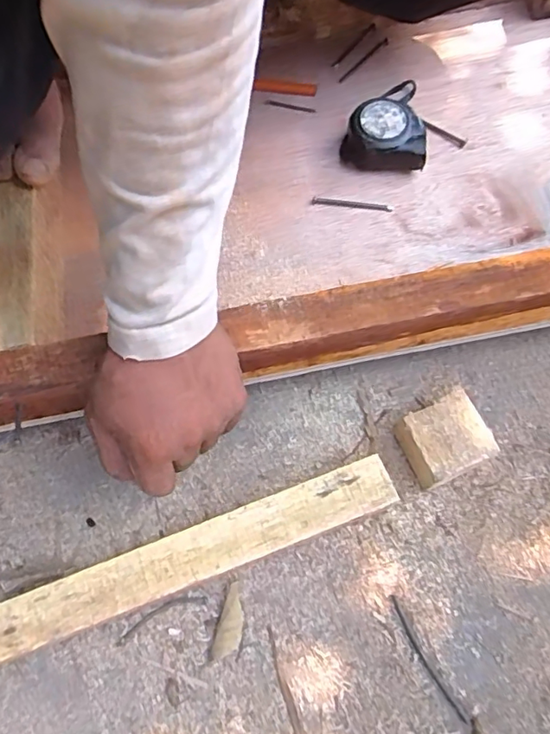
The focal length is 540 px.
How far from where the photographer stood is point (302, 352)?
0.408 metres

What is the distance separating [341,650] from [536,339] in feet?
1.018

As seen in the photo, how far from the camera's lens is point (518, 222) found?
1.551 ft

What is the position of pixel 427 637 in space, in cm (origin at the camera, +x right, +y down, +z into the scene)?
(11.3, 20.0, 40.1)

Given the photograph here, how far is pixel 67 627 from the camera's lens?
14.42 inches

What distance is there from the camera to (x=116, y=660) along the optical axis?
412mm

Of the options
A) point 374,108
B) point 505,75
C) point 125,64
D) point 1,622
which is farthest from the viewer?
point 505,75

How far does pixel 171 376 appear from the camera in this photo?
33.7cm

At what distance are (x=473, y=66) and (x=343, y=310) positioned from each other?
344 millimetres

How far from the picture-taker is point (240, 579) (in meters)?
0.425

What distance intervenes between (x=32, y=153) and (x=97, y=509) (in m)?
0.299

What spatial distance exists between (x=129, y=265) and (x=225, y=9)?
0.440 ft

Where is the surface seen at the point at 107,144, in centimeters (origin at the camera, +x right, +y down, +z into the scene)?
(-7.8, -10.4, 25.3)

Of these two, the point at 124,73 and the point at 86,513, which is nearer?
the point at 124,73

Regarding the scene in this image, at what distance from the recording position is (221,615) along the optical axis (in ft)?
1.355

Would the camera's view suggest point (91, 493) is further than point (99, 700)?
Yes

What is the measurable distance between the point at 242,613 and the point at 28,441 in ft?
0.780

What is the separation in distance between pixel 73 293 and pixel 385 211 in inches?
11.40

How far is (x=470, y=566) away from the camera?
0.418 m

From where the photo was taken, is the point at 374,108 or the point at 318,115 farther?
the point at 318,115

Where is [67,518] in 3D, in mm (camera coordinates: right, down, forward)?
(-173, 126, 453)

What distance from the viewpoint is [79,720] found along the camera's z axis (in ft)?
1.312

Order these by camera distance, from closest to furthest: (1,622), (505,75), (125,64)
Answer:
(125,64), (1,622), (505,75)
